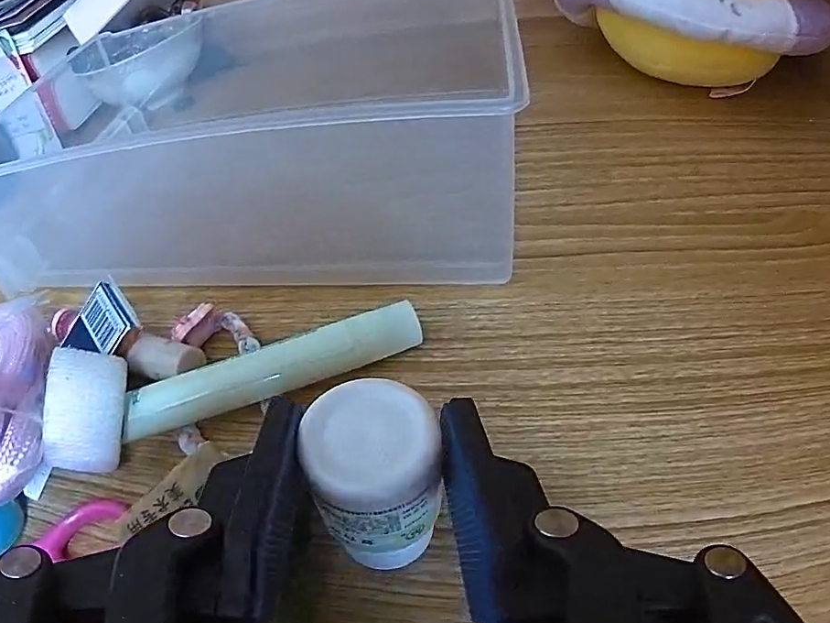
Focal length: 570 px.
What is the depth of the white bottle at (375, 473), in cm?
10.6
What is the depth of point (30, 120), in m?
0.266
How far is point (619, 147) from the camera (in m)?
0.245
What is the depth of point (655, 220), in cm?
20.5
